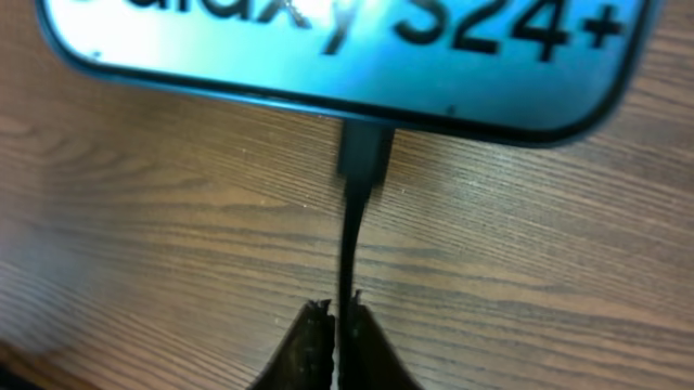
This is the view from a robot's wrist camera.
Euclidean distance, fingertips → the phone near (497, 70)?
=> 75mm
